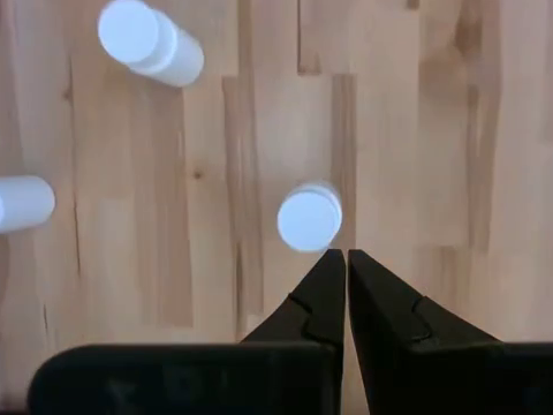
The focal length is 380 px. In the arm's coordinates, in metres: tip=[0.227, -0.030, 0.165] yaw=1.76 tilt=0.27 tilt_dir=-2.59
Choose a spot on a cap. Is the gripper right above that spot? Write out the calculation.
Cap: pixel (310, 212)
Spot straight below the gripper: (353, 206)
Gap right in the image: about -0.024 m
Gap up in the image: about 0.004 m
Image right, in the arm's axes = (cos(yaw), sin(yaw)) = (cos(1.76), sin(1.76)) = (-0.188, 0.982)
Image up, in the arm's axes = (-sin(yaw), cos(yaw)) = (-0.982, -0.188)
Move = gap right * image right + gap up * image up = -0.024 * (-0.188, 0.982) + 0.004 * (-0.982, -0.188) = (0.001, -0.024) m
New position = tip + move = (0.227, -0.030) + (0.001, -0.024) = (0.228, -0.054) m
Distance to move = sqrt(0.001^2 + (-0.024)^2) = 0.024 m
Lined up (within 0.02 m)? 0.024 >= 0.02, so no
